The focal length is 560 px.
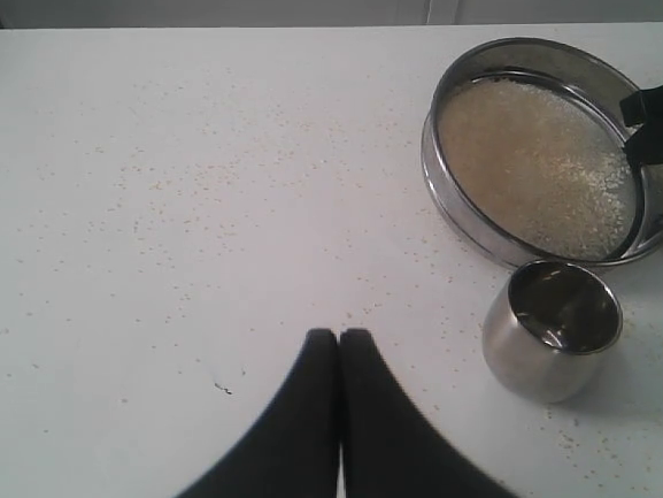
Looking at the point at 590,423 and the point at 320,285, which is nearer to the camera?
the point at 590,423

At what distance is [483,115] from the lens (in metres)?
0.52

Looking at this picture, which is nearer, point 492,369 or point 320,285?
point 492,369

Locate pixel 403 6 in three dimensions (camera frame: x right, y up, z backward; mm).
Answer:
(138, 461, -1058)

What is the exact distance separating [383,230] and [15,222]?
0.30 metres

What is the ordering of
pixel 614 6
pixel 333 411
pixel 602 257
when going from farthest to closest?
1. pixel 614 6
2. pixel 602 257
3. pixel 333 411

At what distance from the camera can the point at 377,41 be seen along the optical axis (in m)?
0.64

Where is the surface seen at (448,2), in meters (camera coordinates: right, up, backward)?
(0.223, 0.468, -1.061)

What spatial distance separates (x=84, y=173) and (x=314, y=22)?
2.264 feet

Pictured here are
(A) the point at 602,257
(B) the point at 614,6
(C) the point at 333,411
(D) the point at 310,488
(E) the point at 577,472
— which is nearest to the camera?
(D) the point at 310,488

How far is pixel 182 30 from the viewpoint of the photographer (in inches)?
25.45

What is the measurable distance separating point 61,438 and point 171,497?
80mm

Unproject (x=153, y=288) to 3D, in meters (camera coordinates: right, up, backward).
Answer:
(-0.133, -0.029, -0.427)

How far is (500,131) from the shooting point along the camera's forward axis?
512 mm

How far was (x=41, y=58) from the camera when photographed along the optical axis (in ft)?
1.99

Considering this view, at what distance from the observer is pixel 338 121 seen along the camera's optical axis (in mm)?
554

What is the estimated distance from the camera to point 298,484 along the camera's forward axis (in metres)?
0.07

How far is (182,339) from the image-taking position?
0.40m

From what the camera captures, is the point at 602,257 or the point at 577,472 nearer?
the point at 577,472

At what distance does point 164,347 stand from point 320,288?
118 millimetres

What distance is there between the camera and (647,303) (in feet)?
1.41

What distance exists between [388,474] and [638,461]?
1.167 ft

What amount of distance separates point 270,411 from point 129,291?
36.7cm
